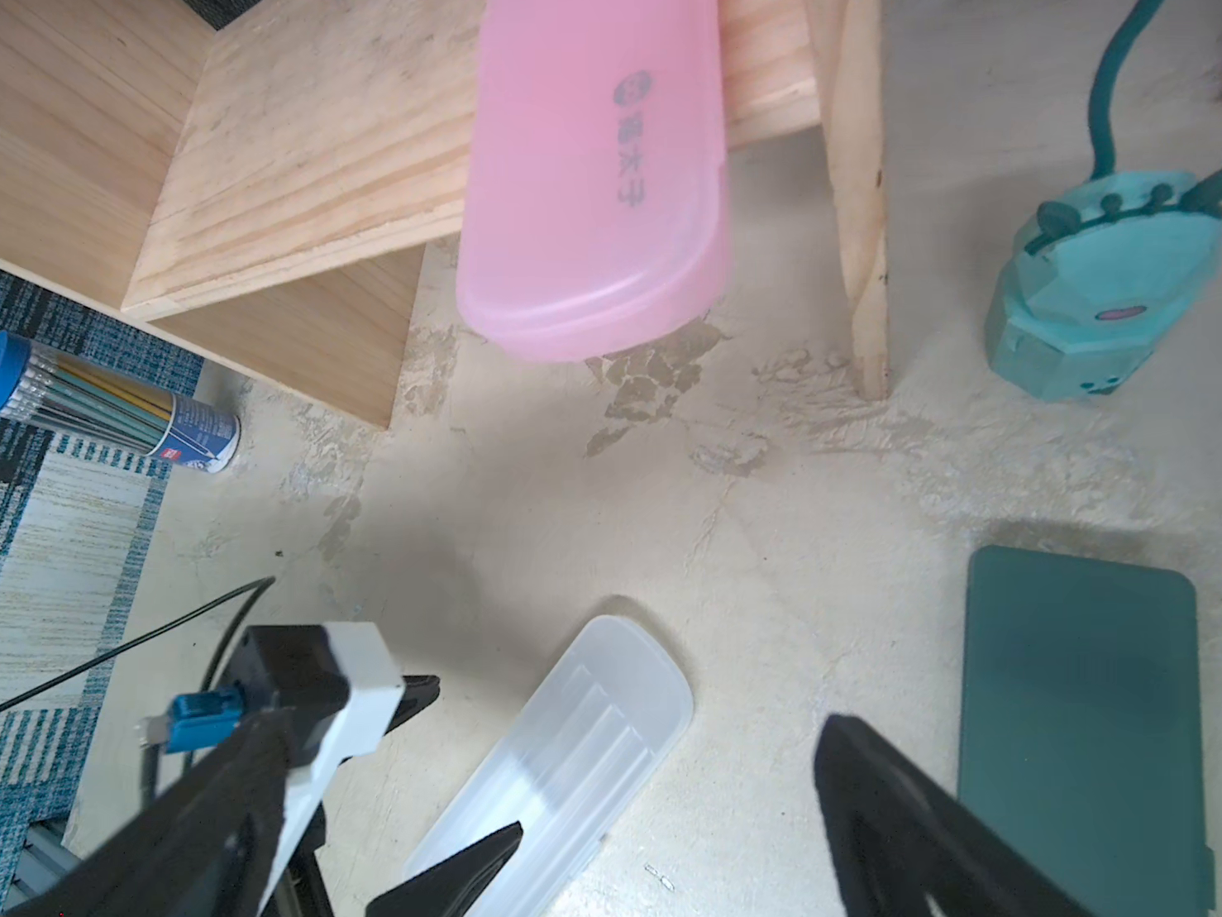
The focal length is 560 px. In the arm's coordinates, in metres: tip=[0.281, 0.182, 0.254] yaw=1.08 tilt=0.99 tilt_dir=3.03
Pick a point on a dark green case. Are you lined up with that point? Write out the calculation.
Dark green case: pixel (1083, 734)
Where the gripper would land if lowered vertically: (782, 723)
Offset right in the image ~ 0.115 m
Offset up in the image ~ -0.001 m
Image right, in the arm's axes = (cos(yaw), sin(yaw)) = (cos(1.08), sin(1.08)) = (0.471, 0.882)
Image up, in the arm's axes = (-sin(yaw), cos(yaw)) = (-0.882, 0.471)
Move = offset right * image right + offset up * image up = 0.115 * (0.471, 0.882) + (-0.001) * (-0.882, 0.471) = (0.055, 0.101) m
New position = tip + move = (0.281, 0.182) + (0.055, 0.101) = (0.336, 0.283) m
Distance to move = sqrt(0.055**2 + 0.101**2) = 0.115 m
Lined up (within 0.02 m)? 0.115 >= 0.02, so no
